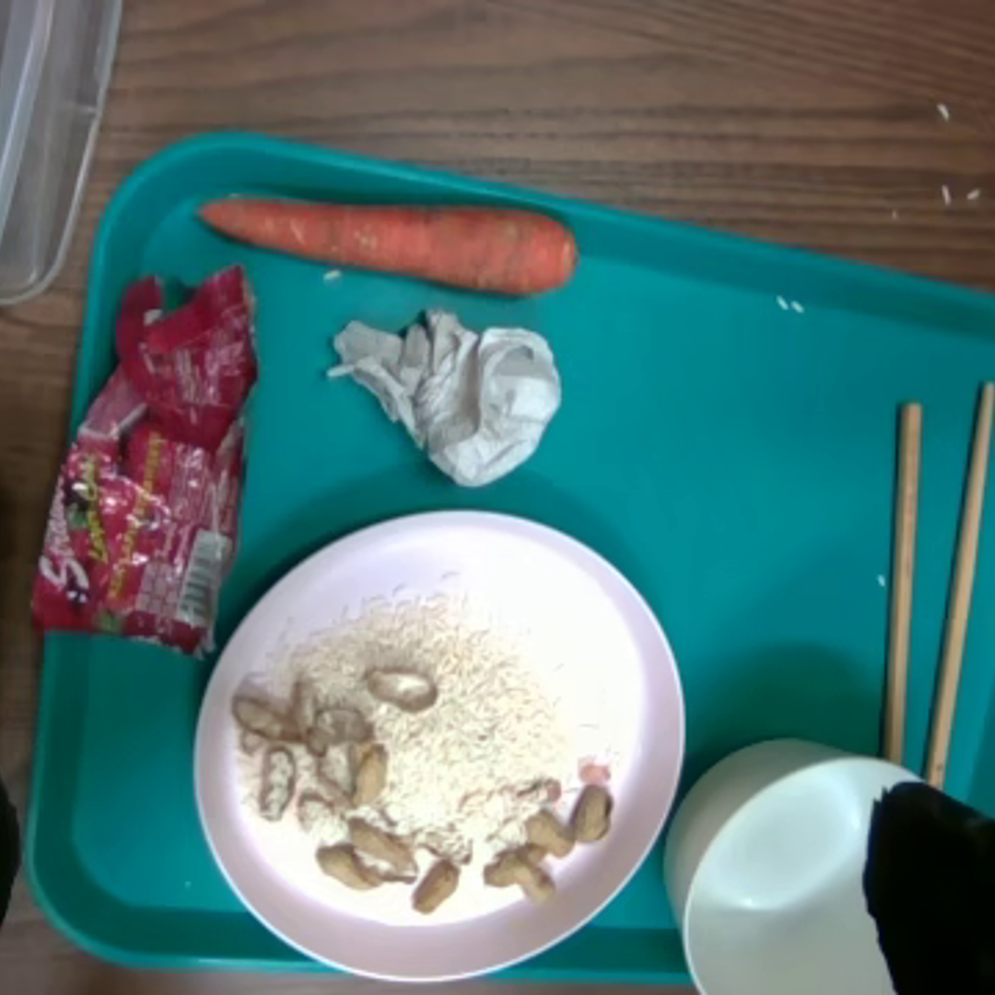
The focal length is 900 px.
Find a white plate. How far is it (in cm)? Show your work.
Position in the image: (493, 556)
Edges: (197, 746), (681, 746)
Size in pixels = 681 - 197 = 484 px
True size ~ 18.7 cm
Depth = focal length * true size / size in pixels = 900 * 18.7 / 484 = 34.8 cm
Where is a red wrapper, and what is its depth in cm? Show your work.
Position in the image: (145, 509)
Edges: (121, 634), (188, 301)
Size in pixels = sqrt((188 - 121)**2 + (634 - 301)**2) = 340 px
True size ~ 11.4 cm
Depth = focal length * true size / size in pixels = 900 * 11.4 / 340 = 30.2 cm
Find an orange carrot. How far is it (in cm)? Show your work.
Position in the image: (493, 250)
Edges: (212, 227), (576, 257)
Size in pixels = sqrt((576 - 212)**2 + (257 - 227)**2) = 365 px
True size ~ 12.4 cm
Depth = focal length * true size / size in pixels = 900 * 12.4 / 365 = 30.6 cm
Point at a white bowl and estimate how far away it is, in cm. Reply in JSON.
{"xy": [764, 852], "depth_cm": 38.7}
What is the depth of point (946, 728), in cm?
39.4
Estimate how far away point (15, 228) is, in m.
0.230
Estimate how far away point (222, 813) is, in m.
0.332
